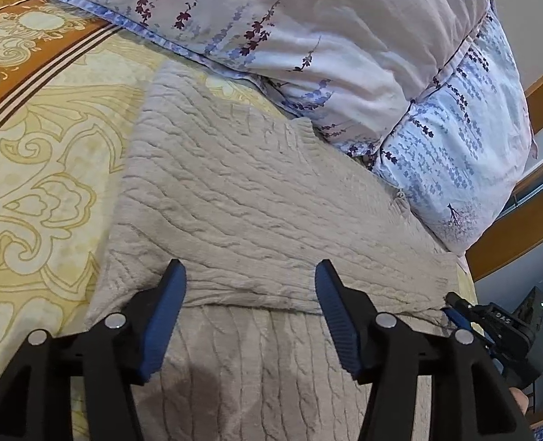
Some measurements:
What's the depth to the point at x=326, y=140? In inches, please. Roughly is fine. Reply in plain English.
13 inches, roughly.
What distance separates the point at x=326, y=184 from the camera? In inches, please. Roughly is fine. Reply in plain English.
10 inches.
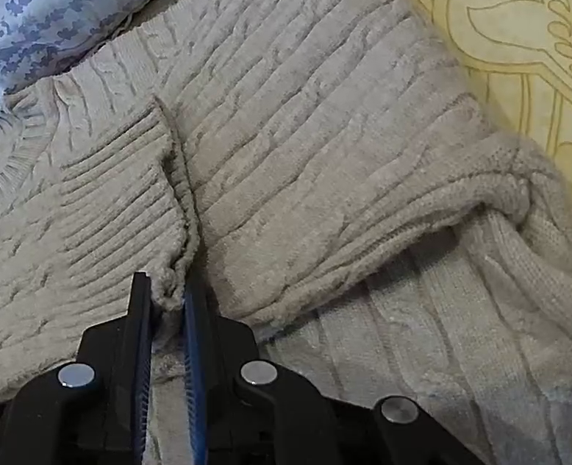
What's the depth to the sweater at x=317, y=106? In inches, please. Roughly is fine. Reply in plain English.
5 inches, roughly.
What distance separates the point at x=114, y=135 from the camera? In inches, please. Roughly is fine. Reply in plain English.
6 inches.
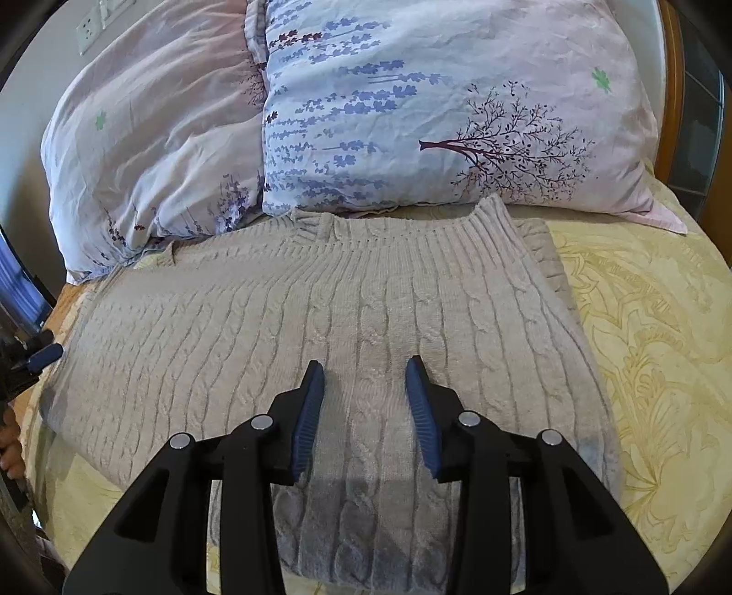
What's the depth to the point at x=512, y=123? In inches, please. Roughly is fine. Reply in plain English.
6 inches, roughly.
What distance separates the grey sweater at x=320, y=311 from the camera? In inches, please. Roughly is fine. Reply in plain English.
6 inches.
